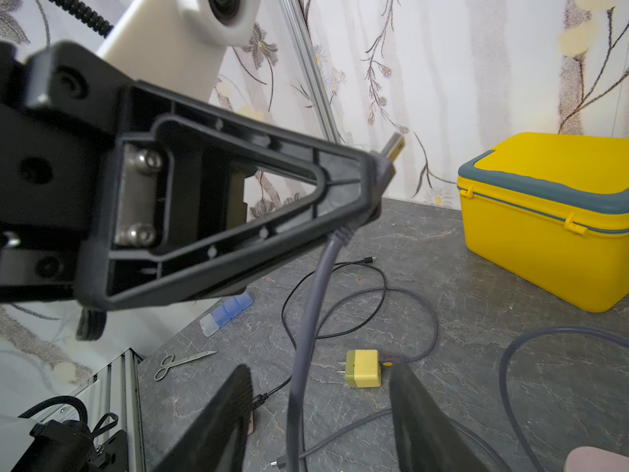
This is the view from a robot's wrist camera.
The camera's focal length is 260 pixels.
The depth at the point at (485, 195) is 38.9 centimetres.
The depth at the point at (79, 63) is 7.2 centimetres.
The depth at the point at (61, 325) is 55.2 centimetres.
